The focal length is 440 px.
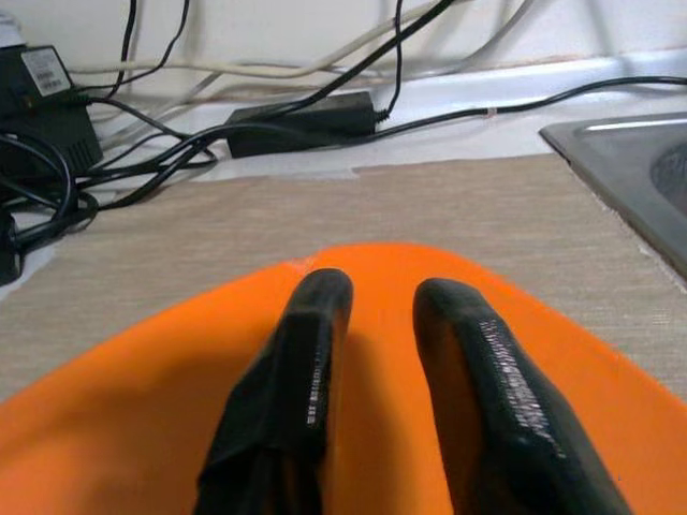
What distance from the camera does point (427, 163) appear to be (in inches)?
13.12

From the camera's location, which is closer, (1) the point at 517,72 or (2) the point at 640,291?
(2) the point at 640,291

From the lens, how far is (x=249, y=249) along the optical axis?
0.26 m

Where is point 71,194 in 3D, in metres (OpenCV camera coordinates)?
(-0.193, -0.044, 0.302)

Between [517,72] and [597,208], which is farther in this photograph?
[517,72]

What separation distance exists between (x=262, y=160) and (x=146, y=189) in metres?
0.10

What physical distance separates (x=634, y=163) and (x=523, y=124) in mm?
108

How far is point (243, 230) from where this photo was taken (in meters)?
0.28

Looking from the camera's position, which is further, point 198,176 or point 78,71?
point 78,71

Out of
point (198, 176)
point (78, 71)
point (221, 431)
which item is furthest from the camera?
point (78, 71)

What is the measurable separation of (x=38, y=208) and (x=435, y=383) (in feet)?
1.17

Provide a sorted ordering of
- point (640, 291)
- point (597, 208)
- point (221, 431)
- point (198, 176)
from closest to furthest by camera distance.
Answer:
point (221, 431) < point (640, 291) < point (597, 208) < point (198, 176)

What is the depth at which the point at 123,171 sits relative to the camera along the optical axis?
33.6 cm

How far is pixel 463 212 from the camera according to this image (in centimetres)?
26.2

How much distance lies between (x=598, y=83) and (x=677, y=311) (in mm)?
311

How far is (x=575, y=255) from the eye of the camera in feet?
0.69

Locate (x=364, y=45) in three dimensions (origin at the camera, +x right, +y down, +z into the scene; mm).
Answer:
(18, -193, 392)

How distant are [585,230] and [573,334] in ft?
0.30

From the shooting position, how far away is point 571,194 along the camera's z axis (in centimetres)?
26.5

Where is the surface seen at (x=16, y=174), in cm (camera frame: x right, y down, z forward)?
(-27.4, -6.9, 35.9)

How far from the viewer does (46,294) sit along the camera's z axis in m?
0.25

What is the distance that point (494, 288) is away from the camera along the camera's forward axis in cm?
19.2

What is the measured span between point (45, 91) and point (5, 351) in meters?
0.29
